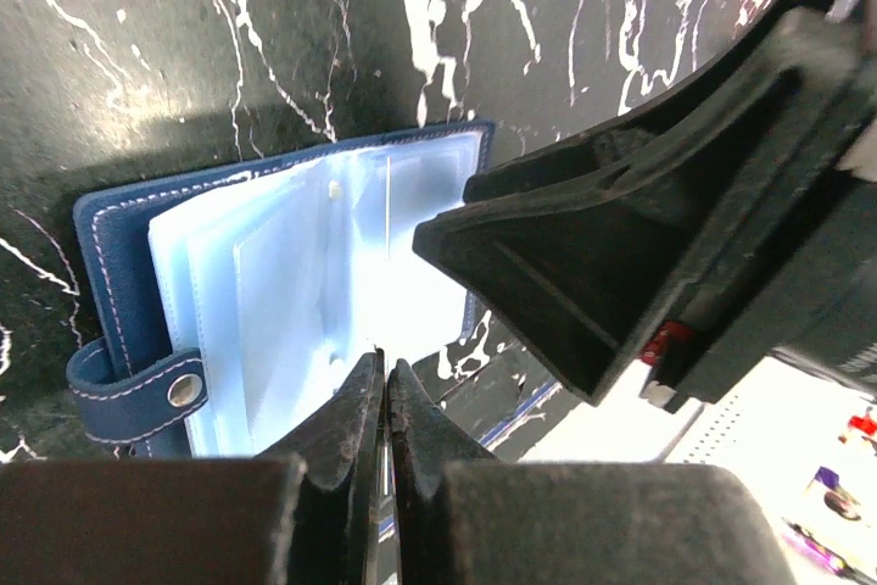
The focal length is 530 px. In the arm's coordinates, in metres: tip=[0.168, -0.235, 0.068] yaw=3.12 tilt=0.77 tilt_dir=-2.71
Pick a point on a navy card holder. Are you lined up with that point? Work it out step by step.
Navy card holder: at (241, 255)
Spot straight below the gripper: (301, 299)
Offset right in the image ≈ -0.023 m
Offset up in the image ≈ 0.028 m
Image right, in the arm's axes = (cos(yaw), sin(yaw)) = (cos(3.12), sin(3.12)) = (-1.000, 0.022)
Image up, in the arm's axes = (-sin(yaw), cos(yaw)) = (-0.022, -1.000)
Move = offset right × image right + offset up × image up = -0.023 × (-1.000, 0.022) + 0.028 × (-0.022, -1.000) = (0.022, -0.029) m
Goal = tip + move = (0.168, -0.235) + (0.022, -0.029) = (0.190, -0.264) m
Distance to move = √(0.022² + (-0.029)²) = 0.036 m
Lined up (within 0.02 m)? 0.036 ≥ 0.02, so no
